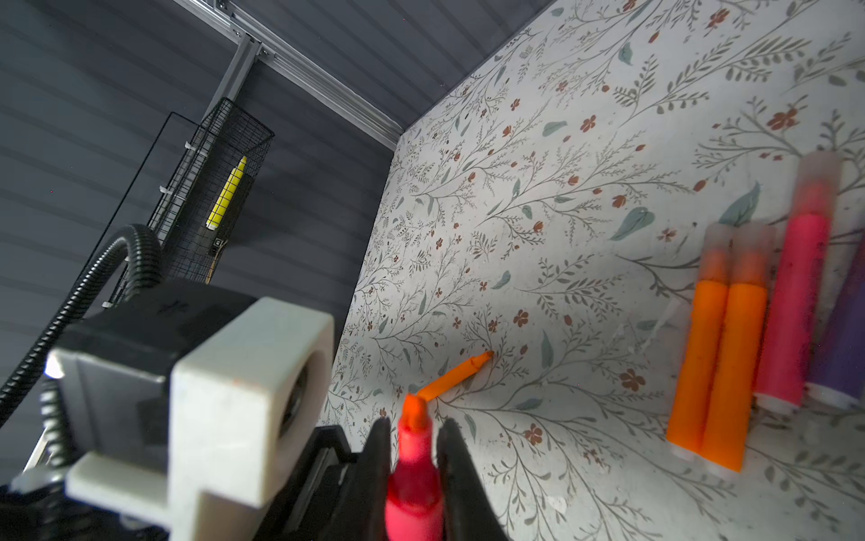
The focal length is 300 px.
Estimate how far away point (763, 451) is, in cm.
15.4
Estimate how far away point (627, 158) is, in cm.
26.6
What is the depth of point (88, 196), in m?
0.498
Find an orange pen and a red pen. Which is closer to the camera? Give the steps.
Orange pen: pixel (686, 423), depth ≈ 17.2 cm
Red pen: pixel (416, 502), depth ≈ 6.2 cm
Depths: 6.2 < 17.2
Closer to the camera: red pen
